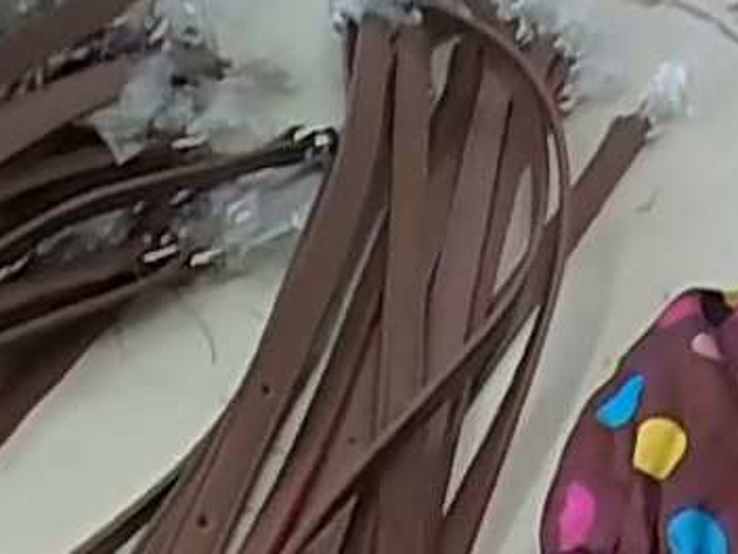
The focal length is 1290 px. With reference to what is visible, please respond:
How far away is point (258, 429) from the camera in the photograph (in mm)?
396

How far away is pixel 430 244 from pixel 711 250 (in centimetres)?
13.2

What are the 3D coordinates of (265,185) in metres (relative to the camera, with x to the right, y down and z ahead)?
(-0.041, -0.036, 0.512)

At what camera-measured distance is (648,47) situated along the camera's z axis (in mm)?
615

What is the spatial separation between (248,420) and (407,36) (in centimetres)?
25.9

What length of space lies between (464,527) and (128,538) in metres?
0.09

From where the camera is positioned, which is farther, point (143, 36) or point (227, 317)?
point (143, 36)

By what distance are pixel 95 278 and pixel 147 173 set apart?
0.158 feet

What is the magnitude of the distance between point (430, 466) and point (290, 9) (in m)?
0.35

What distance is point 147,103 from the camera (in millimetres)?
482

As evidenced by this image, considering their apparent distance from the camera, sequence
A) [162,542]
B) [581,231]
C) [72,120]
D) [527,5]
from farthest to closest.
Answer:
[527,5] > [581,231] > [72,120] > [162,542]

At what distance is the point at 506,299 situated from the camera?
467 millimetres

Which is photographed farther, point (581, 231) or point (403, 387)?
point (581, 231)

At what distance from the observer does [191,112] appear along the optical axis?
1.801 feet

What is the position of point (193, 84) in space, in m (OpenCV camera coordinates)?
(-0.073, -0.080, 0.542)

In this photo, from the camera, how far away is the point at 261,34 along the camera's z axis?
659mm

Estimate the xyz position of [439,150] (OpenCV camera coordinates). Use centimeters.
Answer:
(2.9, -5.3, 53.5)

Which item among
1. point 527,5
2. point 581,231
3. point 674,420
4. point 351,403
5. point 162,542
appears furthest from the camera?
point 527,5

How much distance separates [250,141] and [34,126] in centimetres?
10.5

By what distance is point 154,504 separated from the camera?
0.37 m

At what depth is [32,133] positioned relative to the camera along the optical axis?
0.45 metres

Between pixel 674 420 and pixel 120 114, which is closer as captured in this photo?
pixel 674 420

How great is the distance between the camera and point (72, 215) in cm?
45.4
